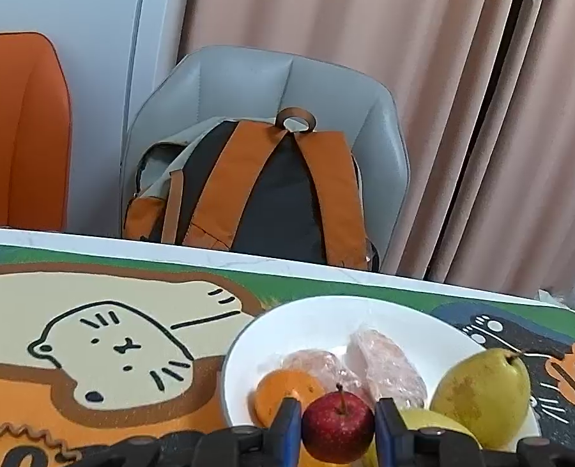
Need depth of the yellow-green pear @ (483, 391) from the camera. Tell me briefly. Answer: 0.237 m, roughly.
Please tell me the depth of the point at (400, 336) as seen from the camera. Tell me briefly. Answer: Close to 0.351 m.
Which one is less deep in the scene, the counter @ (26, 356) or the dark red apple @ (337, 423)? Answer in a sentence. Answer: The dark red apple is in front.
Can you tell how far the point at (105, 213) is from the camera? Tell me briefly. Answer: Approximately 1.041 m.
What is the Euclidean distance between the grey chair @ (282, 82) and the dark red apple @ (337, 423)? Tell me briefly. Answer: Looks like 0.779 m.
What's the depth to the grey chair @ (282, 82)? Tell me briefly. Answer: Somewhere near 0.831 m.
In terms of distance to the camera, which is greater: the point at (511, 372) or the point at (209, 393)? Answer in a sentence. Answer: The point at (209, 393), it's more distant.
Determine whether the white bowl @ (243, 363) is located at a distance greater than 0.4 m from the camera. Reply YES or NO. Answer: NO
